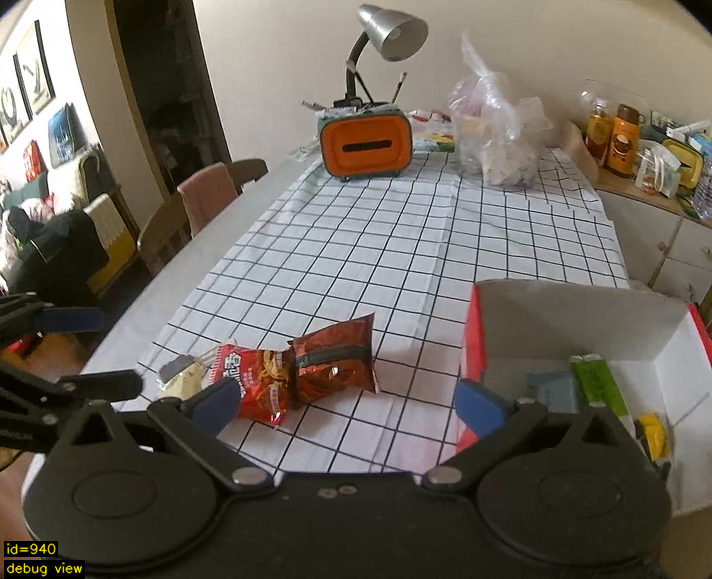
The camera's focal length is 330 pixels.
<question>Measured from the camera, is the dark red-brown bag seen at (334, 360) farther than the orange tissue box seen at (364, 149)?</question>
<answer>no</answer>
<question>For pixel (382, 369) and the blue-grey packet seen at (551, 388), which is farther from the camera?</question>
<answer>pixel (382, 369)</answer>
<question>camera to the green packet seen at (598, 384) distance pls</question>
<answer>0.265 m</answer>
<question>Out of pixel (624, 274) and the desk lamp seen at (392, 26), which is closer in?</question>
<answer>pixel (624, 274)</answer>
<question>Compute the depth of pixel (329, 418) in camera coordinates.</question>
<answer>0.321 m</answer>
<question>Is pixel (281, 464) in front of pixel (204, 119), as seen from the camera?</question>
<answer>yes</answer>
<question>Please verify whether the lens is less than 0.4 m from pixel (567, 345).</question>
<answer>yes</answer>
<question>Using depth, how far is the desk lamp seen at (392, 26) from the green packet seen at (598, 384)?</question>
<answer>0.743 m</answer>
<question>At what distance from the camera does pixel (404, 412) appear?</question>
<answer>0.316 m</answer>
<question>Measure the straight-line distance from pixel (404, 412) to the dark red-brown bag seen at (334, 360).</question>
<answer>0.088 m</answer>
